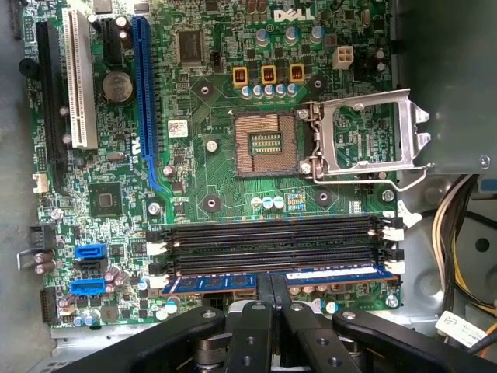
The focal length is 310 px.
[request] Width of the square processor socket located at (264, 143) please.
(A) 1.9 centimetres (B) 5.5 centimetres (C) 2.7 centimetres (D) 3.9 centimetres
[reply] (D) 3.9 centimetres
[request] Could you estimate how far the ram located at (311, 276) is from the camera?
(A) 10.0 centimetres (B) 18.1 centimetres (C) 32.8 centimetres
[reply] (B) 18.1 centimetres
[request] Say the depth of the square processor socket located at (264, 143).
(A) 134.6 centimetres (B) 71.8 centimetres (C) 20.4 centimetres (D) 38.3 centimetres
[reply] (C) 20.4 centimetres
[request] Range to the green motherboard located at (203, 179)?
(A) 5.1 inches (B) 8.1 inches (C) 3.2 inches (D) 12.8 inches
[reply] (B) 8.1 inches
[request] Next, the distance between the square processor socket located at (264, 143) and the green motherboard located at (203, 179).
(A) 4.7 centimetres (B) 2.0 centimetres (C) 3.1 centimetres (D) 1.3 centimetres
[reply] (A) 4.7 centimetres
